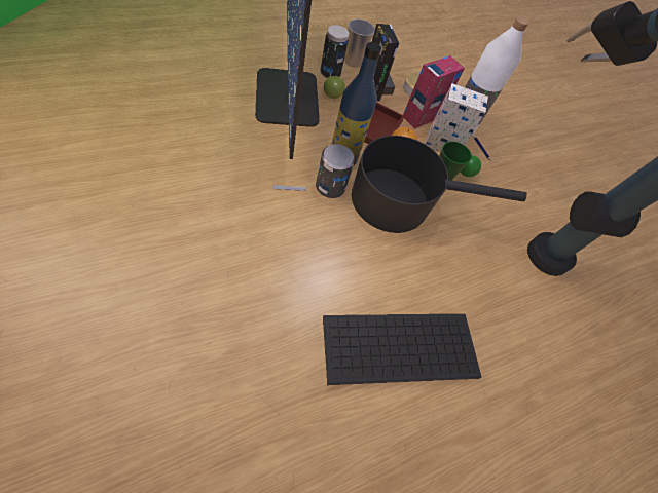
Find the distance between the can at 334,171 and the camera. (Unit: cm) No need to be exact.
About 84 centimeters

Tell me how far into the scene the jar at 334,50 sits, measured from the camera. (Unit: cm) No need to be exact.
About 107 centimeters

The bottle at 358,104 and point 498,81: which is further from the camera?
Point 498,81

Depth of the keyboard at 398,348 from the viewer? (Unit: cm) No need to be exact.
About 75 centimeters

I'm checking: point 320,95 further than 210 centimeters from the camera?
No

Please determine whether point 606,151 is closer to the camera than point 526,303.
No

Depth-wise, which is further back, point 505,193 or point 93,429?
Point 505,193

